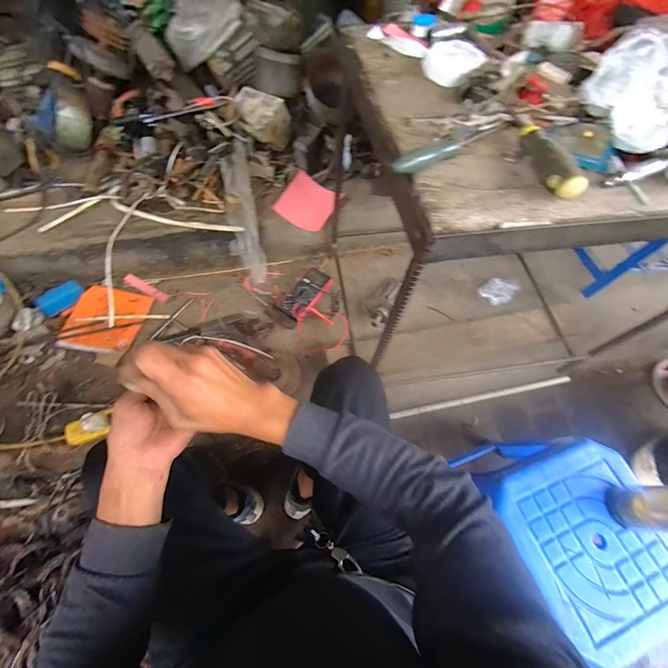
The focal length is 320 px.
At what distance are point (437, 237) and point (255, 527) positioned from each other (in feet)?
3.034

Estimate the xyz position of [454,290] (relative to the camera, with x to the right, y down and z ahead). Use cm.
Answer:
(40.9, -14.7, 107.0)

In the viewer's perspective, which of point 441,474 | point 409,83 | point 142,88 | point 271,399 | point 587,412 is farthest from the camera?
point 587,412

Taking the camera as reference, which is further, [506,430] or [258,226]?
[506,430]

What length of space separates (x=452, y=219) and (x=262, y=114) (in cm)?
85.3

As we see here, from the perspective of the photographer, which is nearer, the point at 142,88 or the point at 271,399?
the point at 271,399

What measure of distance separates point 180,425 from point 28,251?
3.341 feet

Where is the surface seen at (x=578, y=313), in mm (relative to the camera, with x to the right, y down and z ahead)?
(747, -62, 961)

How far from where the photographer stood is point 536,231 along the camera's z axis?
336mm

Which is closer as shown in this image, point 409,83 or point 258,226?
point 409,83

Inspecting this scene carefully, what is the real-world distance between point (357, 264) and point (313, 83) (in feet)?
1.863

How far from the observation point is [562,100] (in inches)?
16.73

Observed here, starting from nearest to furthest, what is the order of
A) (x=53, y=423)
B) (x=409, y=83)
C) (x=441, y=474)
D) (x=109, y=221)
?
(x=441, y=474), (x=409, y=83), (x=53, y=423), (x=109, y=221)

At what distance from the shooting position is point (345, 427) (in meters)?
0.340

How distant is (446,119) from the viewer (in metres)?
0.422

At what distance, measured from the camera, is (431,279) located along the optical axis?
3.572ft

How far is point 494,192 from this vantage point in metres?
0.354

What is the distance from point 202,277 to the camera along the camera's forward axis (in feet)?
3.566

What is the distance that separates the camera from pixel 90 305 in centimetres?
98.7

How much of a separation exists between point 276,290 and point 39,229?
0.689 metres

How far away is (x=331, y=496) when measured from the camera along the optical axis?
1.768 ft

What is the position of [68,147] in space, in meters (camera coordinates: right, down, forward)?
(-0.833, -0.585, 0.988)

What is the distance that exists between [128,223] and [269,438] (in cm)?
89.5
